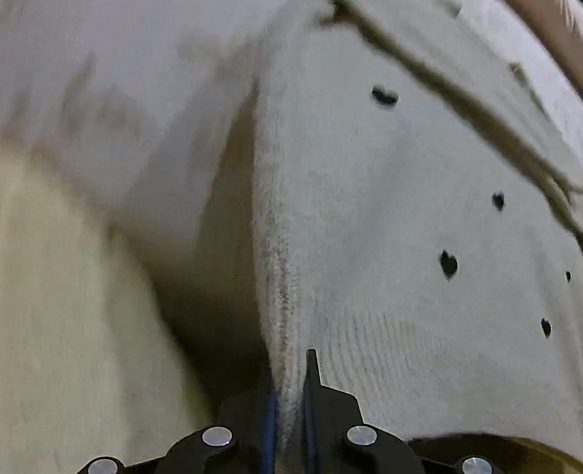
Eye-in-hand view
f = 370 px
Q1. i need the depth for the spot at [184, 327]
(in inches) Round it.
A1. 7

Q2. Please compare the spot at [97, 155] and the spot at [36, 361] and say which is nearer to the camera.
A2. spot at [36, 361]

Q3. Give an estimate of the distance between the spot at [36, 361] and the spot at [97, 155]. (in inches) Round it.
A3. 4

Q4. Seen from the camera, which is farther off, the spot at [346, 447] or the spot at [128, 313]?
A4. spot at [128, 313]

Q5. How far is the spot at [184, 327] from the spot at [290, 316], in inches? Round it.
A5. 3

Q6. Give me the depth of the spot at [290, 316]. (in inches) Round it.
A6. 4

Q7. Taking 10 inches as the threshold, is the spot at [115, 381] beyond it from the camera? Answer yes or no.
A7. no

